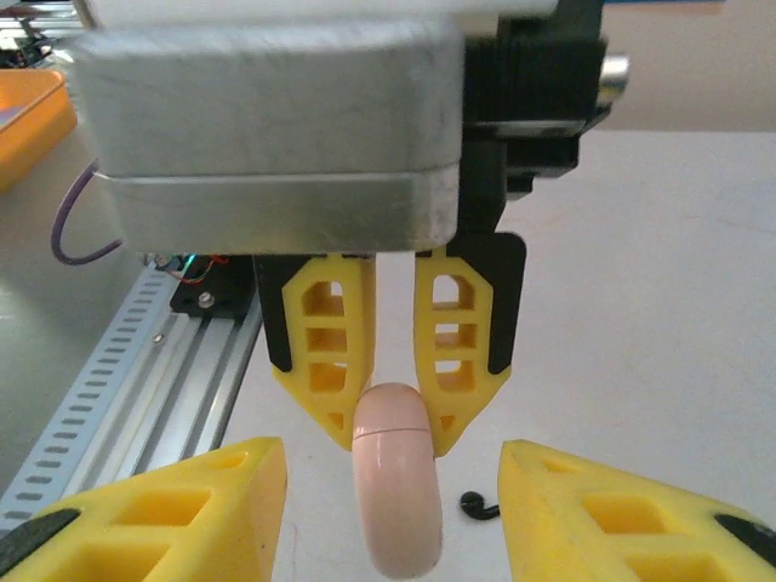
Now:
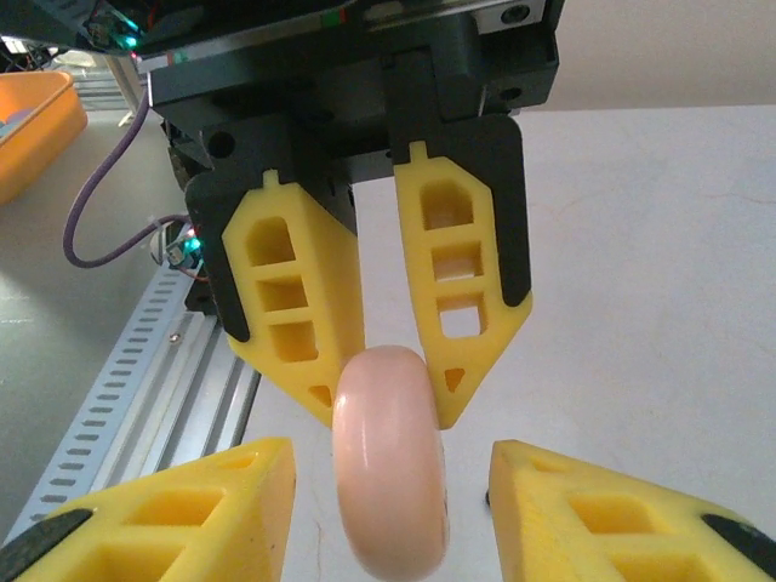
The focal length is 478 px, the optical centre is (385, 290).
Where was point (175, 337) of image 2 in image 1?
[158, 338]
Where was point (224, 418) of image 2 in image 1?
[205, 419]
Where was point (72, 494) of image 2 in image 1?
[47, 491]
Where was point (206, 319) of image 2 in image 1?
[191, 320]
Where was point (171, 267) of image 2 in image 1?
[157, 268]
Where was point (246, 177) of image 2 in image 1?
moved
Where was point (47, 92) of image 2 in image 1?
[40, 90]
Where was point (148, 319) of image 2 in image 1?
[132, 319]
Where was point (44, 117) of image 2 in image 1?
[34, 114]
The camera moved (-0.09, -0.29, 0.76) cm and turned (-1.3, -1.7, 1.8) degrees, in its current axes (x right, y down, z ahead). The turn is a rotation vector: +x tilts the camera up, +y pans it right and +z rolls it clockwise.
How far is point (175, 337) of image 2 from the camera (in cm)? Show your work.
In image 1: (158, 338)
Lens distortion: small
Without the rotation = (158, 338) rotated by (1.3, 1.7, -1.8) degrees = (177, 333)
Parallax in y = 333 - 337 = -4 px, too small to triangulate
Depth by eye ≈ 39.5 cm
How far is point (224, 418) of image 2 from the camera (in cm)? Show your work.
In image 1: (205, 419)
Lens distortion: small
Without the rotation = (205, 419) rotated by (1.3, 1.7, -1.8) degrees = (226, 411)
Parallax in y = 411 - 418 = -7 px, too small to triangulate
Depth by eye ≈ 34.3 cm
